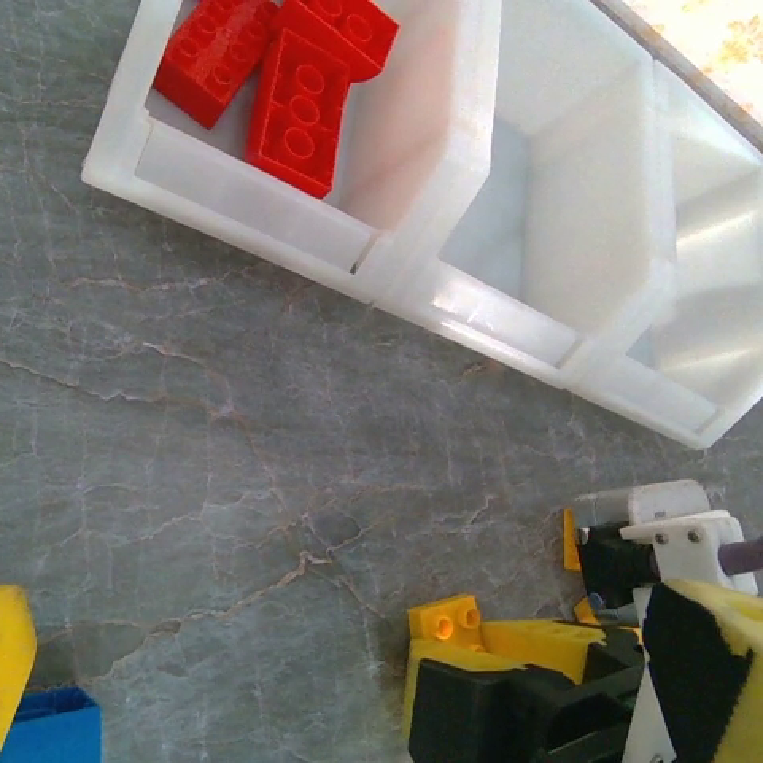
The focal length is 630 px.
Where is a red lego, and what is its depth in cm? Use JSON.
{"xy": [304, 83], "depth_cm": 25.0}
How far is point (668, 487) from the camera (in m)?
0.190
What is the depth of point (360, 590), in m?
0.258
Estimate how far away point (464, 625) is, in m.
0.269
